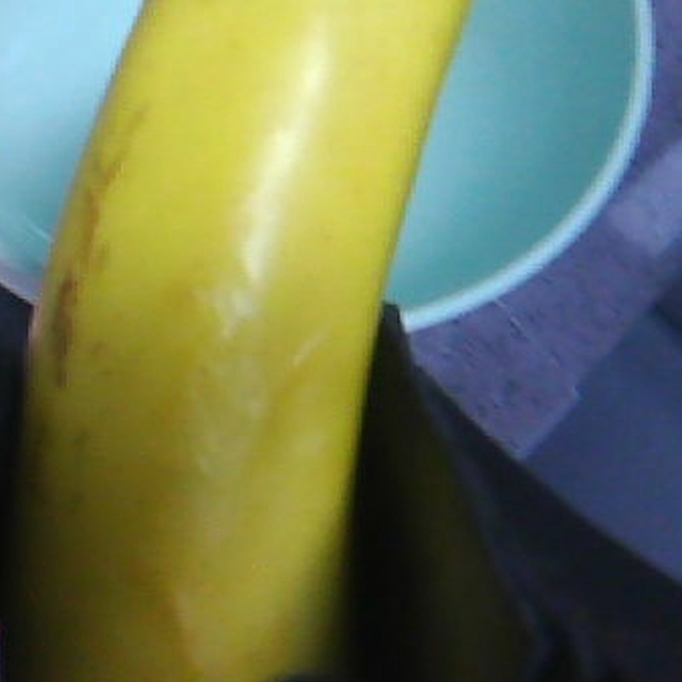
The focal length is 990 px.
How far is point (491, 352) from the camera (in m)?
0.300
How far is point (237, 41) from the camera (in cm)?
10.1
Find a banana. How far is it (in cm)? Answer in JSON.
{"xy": [200, 333], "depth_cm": 9.6}
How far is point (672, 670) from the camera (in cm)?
6.4
